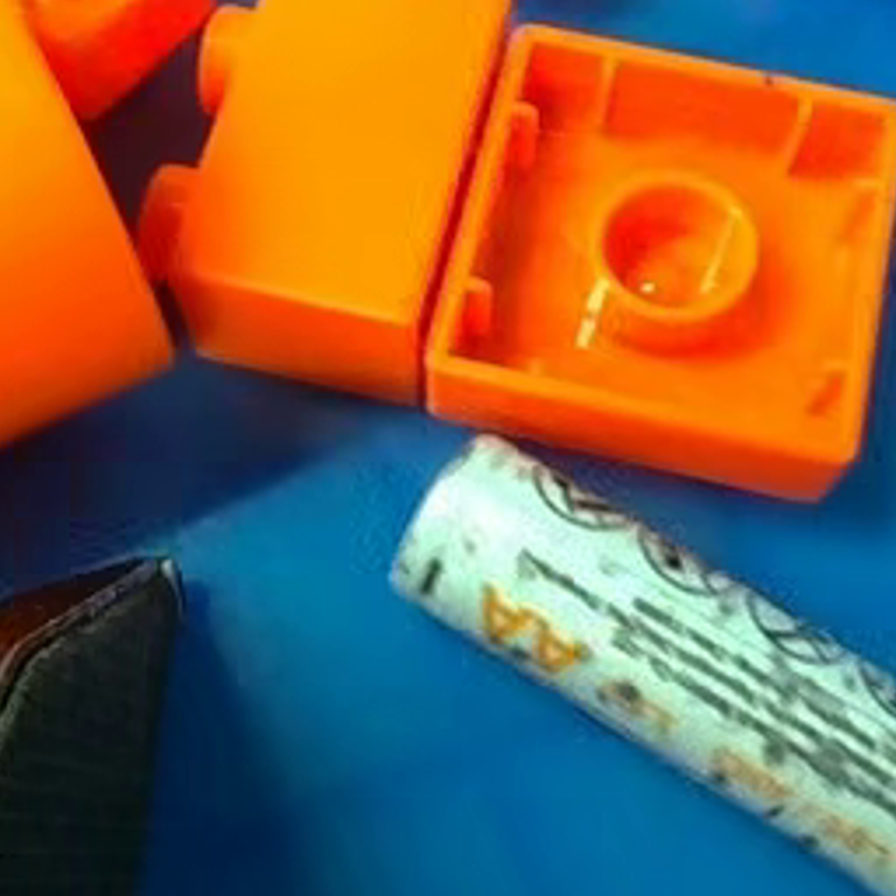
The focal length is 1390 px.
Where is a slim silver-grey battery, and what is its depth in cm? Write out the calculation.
Pixel: (894, 789)
Edge pixels: (686, 771), (782, 612)
Size in the image = √((782 - 686)² + (771 - 612)²) = 186 px
True size ≈ 1.3 cm
Depth = focal length · true size / size in the image = 1390 · 1.3 / 186 = 9.7 cm
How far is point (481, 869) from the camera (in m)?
0.101
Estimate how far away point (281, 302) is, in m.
0.099
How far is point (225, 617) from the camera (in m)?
0.106
